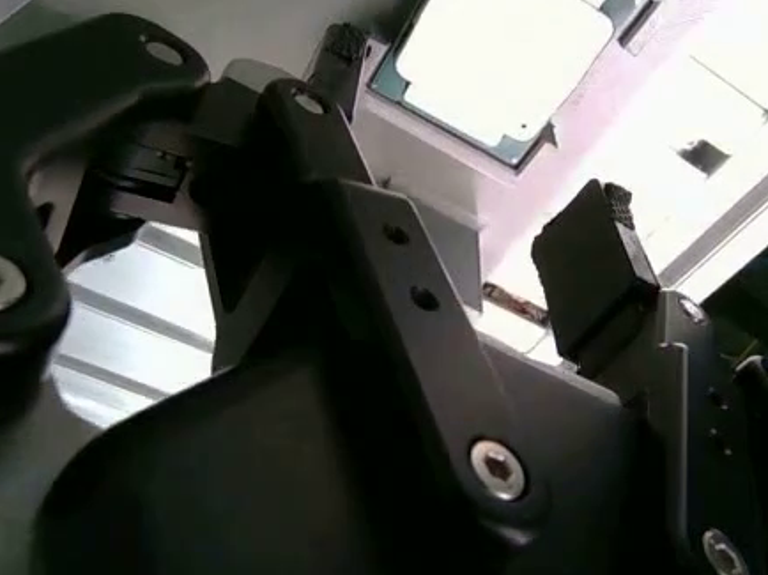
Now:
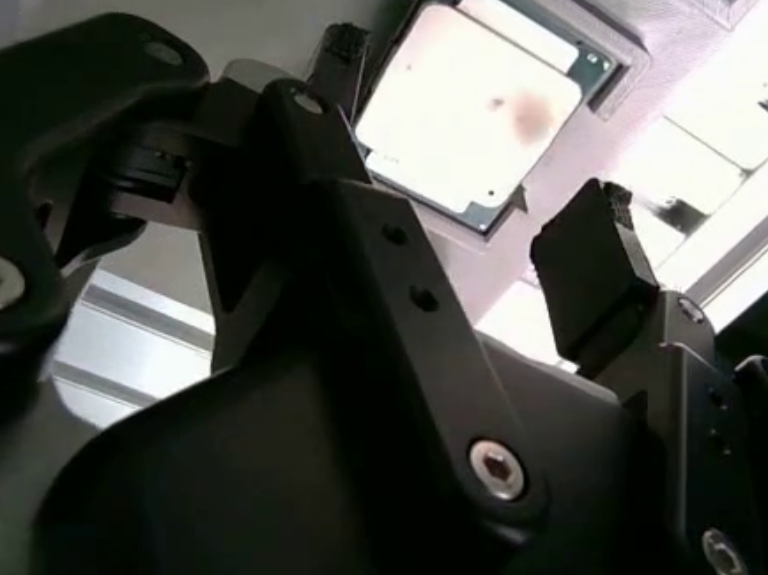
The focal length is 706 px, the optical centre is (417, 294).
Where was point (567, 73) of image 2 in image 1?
[599, 8]
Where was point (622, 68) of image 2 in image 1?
[652, 3]
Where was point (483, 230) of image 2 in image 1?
[515, 164]
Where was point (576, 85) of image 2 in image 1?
[607, 20]
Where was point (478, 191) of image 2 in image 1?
[511, 124]
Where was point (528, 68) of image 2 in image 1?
[563, 2]
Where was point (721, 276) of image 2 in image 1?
[739, 216]
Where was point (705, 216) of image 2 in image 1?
[726, 156]
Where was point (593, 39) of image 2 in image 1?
out of view
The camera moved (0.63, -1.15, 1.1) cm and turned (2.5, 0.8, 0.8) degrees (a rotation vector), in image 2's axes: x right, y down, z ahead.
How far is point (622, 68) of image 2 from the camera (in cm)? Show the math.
Same point in image 1: (652, 3)
Lens distortion: small
Corrected for the turn = (652, 3) rotated by (-2.5, -0.8, -0.8) degrees = (633, 37)
Shift in y = 37 - 68 = -31 px
Pixels from centre = 37 - 294 = -257 px
Depth = (focal length * move down - pixels from centre * move ahead) / shift = (706 * (-1.15) - (-257) * 1.1) / (-31) = (-811.9 - (-282.7)) / (-31) = -529.2 / (-31) = 17.1 cm
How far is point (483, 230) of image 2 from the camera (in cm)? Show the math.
Same point in image 1: (515, 164)
Lens distortion: small
Corrected for the turn = (515, 164) rotated by (-2.5, -0.8, -0.8) degrees = (503, 195)
Shift in y = 195 - 230 = -35 px
Pixels from centre = 195 - 294 = -99 px
Depth = (focal length * move down - pixels from centre * move ahead) / shift = (706 * (-1.15) - (-99) * 1.1) / (-35) = (-811.9 - (-108.9)) / (-35) = -703 / (-35) = 20.1 cm
